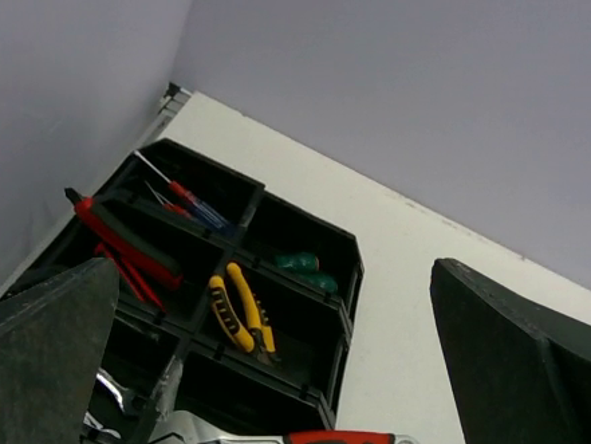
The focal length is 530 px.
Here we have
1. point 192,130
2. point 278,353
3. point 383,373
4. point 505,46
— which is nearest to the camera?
point 278,353

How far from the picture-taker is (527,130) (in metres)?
0.791

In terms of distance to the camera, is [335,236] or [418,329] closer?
[335,236]

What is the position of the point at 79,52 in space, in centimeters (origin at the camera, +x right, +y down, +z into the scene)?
(-20.6, -16.1, 49.4)

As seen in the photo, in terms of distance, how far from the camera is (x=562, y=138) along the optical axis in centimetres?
78.7

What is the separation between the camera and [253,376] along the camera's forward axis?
485 mm

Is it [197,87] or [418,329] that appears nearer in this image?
[418,329]

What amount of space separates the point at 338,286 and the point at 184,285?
0.199m

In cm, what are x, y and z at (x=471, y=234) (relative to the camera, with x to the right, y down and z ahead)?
(31.0, 2.1, 92.5)

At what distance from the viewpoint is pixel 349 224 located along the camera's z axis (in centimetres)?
80.8

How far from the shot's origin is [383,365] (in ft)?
2.151

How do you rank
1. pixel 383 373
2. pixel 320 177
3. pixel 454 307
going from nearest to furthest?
pixel 454 307, pixel 383 373, pixel 320 177

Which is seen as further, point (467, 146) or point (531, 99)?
point (467, 146)

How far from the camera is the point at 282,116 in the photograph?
866mm

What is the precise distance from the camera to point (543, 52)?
0.715 meters

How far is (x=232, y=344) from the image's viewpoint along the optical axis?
0.529 m

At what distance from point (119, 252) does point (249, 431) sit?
0.762 ft

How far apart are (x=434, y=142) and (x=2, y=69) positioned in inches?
25.00

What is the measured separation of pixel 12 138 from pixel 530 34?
2.119 feet

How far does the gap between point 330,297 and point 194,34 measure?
0.476 m

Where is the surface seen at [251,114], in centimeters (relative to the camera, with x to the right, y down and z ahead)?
(-7.4, -18.0, 87.6)

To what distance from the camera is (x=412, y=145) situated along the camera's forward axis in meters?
0.850

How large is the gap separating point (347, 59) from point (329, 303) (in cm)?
39.1
